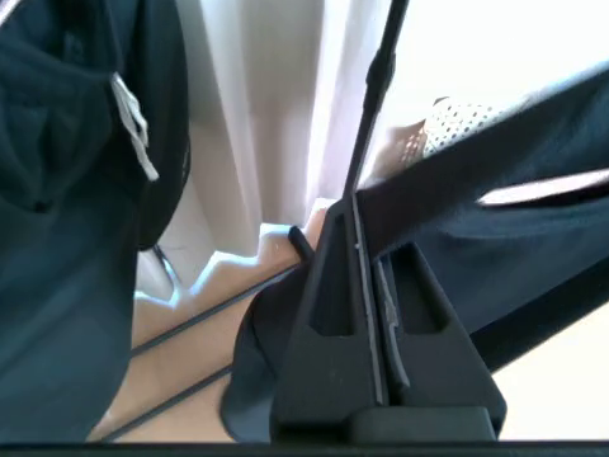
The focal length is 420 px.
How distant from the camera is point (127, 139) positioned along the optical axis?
424 millimetres

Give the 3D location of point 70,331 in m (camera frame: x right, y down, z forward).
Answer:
(-0.206, 0.091, 0.376)

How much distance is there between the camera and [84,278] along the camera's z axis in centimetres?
38.3

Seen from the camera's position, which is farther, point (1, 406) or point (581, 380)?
point (581, 380)

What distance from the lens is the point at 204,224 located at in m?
1.000

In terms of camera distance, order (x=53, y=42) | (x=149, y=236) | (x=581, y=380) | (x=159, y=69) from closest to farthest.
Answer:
(x=53, y=42) < (x=159, y=69) < (x=149, y=236) < (x=581, y=380)

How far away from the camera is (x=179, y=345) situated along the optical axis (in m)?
1.131

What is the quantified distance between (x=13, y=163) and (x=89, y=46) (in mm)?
109

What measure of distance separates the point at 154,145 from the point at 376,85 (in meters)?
0.288

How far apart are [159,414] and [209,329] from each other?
238 millimetres

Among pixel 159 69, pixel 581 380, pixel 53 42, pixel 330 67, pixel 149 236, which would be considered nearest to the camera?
pixel 53 42

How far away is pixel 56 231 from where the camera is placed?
0.347 metres

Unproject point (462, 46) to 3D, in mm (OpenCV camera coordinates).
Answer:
(333, -384, 841)

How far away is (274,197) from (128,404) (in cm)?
63.7

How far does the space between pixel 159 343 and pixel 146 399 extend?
141mm

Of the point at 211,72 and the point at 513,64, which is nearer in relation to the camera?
the point at 211,72

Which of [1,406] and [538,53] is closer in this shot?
[1,406]

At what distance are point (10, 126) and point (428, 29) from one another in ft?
2.444

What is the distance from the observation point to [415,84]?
2.997 ft

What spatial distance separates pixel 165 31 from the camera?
1.459 ft

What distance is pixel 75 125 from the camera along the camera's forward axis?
0.297 m

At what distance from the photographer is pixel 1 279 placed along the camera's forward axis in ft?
0.978

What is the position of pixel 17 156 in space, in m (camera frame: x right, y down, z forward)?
(-0.170, -0.043, 0.254)
